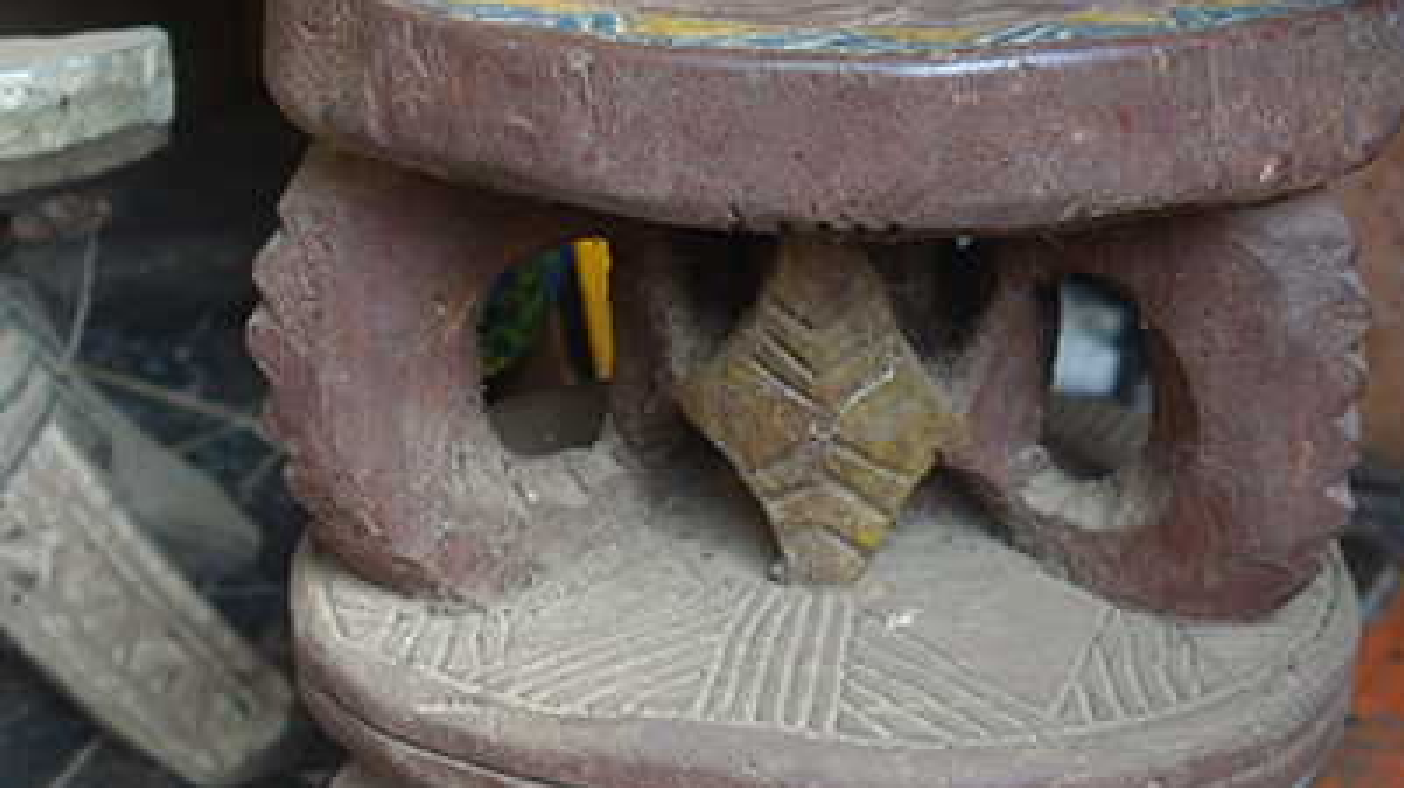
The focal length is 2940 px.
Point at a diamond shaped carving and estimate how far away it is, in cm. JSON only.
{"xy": [821, 408], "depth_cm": 84.0}
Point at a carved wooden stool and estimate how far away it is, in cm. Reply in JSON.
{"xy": [828, 625], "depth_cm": 85.6}
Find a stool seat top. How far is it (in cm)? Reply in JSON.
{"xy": [838, 47], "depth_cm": 75.4}
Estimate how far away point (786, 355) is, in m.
0.84
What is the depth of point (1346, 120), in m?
0.80
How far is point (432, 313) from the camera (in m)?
0.84
